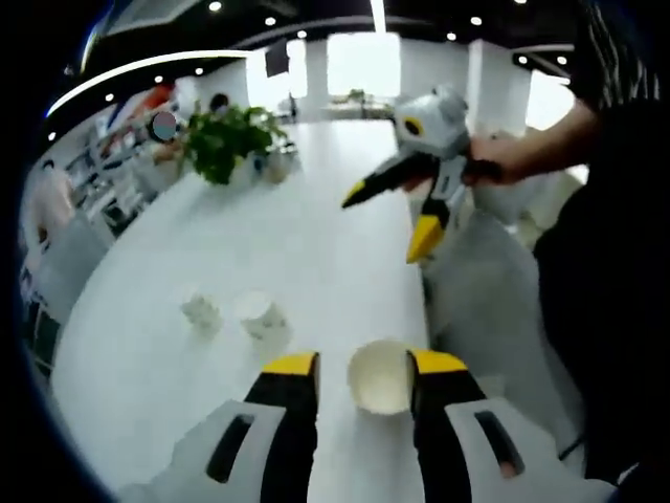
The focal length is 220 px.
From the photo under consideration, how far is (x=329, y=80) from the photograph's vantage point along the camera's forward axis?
3.772 meters

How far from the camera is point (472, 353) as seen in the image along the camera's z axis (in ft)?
0.794

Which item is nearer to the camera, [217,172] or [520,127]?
[217,172]

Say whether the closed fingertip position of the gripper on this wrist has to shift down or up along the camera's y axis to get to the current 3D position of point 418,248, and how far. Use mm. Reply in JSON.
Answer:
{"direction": "up", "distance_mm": 58}

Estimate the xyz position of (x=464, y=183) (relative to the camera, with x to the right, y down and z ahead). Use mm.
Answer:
(111, -77, 204)

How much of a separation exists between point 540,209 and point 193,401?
2292 millimetres

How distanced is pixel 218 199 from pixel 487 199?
1.228 meters

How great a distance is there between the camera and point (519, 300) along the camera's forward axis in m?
0.212

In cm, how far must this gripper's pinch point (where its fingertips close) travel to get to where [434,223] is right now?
13.1

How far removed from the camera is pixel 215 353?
278mm

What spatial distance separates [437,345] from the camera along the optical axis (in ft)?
0.983

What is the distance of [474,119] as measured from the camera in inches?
137.84

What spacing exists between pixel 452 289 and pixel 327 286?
209 millimetres

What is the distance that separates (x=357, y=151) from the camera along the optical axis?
0.928 m

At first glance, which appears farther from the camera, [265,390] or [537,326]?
[537,326]

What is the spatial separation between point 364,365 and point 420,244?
0.123m

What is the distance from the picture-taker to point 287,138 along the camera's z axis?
2.280 ft

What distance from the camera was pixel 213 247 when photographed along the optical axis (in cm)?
46.6

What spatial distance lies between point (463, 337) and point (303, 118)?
545.5cm

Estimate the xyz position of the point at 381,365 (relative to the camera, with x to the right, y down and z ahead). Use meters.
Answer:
(0.022, 0.102, 0.194)

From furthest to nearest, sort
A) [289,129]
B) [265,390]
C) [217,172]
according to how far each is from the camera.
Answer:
[289,129] → [217,172] → [265,390]

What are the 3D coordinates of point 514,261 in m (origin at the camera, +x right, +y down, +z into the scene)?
(0.201, 0.005, 0.235)

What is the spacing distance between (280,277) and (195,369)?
23.4 cm

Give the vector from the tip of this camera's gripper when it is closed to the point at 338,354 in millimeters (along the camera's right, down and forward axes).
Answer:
(-25, 86, 168)

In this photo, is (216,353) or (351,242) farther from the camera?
(351,242)

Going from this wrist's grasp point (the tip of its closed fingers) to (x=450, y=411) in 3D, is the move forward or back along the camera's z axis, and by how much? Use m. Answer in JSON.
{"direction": "back", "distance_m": 0.067}

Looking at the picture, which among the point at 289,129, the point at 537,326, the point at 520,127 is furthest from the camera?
the point at 520,127
